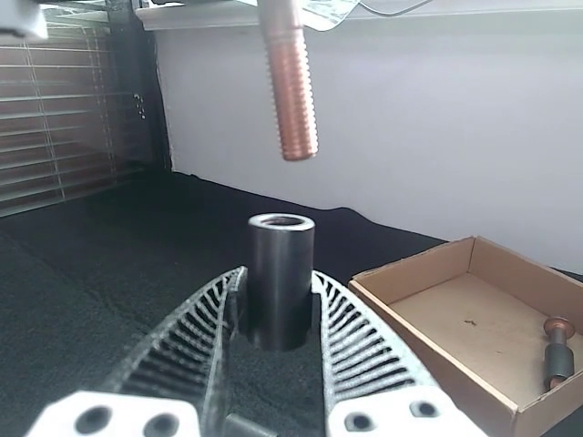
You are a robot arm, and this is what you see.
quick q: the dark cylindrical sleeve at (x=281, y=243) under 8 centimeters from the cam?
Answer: Nope.
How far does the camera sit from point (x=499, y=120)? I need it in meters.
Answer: The camera is 0.433 meters from point (x=499, y=120).
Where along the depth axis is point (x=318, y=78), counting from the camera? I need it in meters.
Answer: It's roughly 0.548 meters from the lens.
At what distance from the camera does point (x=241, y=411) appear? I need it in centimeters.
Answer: About 27.4 centimeters from the camera.
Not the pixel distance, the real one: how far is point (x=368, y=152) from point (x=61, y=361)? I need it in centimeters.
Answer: Approximately 40.3 centimeters.
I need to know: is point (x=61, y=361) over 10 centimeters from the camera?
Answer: Yep.
